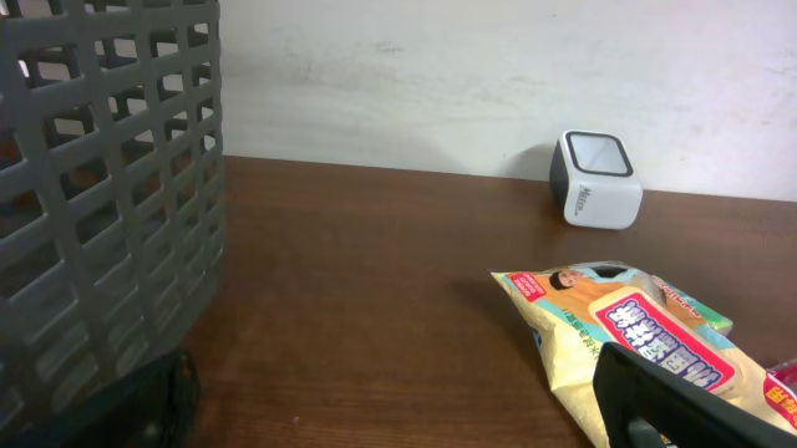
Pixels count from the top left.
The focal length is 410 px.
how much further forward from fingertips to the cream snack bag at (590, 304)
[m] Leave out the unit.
0.181
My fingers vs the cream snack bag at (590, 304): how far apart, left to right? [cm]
14.8 to the right
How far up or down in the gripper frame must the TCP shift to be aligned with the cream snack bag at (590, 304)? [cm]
11.9 down
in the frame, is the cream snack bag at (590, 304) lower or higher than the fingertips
higher
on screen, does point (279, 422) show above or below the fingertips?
below
